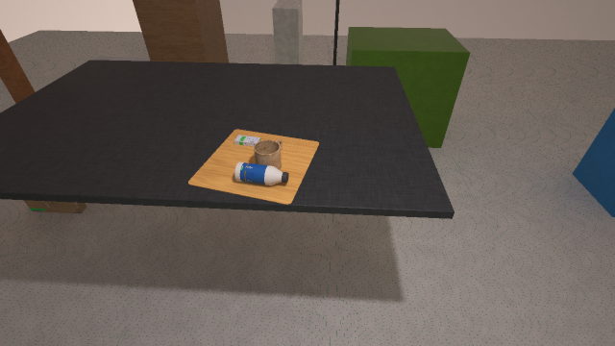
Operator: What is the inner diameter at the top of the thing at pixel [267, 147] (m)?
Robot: 0.070
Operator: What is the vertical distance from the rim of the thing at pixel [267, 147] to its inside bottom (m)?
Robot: 0.067
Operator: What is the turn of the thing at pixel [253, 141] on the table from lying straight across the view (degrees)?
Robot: 12
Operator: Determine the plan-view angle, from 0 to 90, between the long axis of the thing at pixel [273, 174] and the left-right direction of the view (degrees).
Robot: 12
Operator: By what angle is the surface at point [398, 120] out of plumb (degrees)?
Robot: 90
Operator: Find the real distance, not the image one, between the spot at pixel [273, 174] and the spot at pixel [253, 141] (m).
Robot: 0.225
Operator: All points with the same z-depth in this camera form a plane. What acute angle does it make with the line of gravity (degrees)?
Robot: 38
